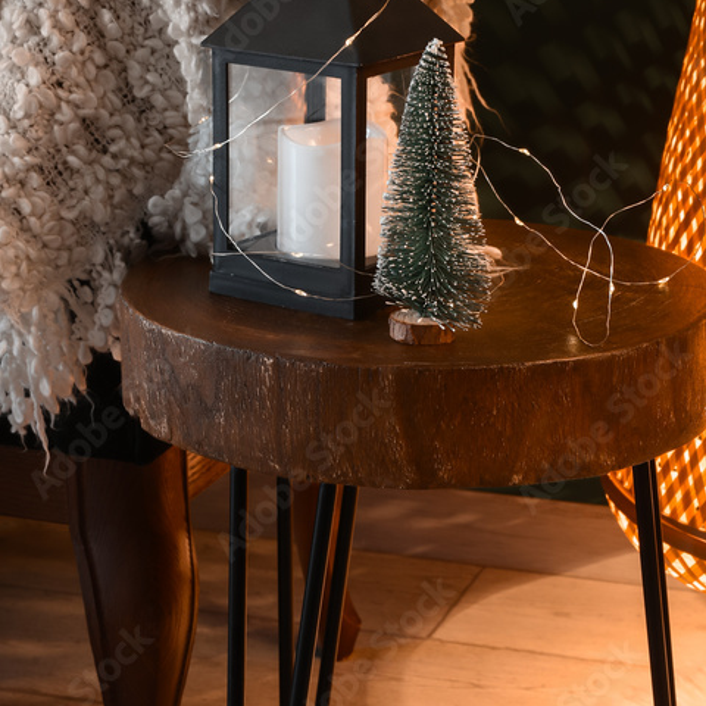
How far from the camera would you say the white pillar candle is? 1.3 meters.
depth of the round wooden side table 1.2 meters.
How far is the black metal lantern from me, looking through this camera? 1.3 meters.
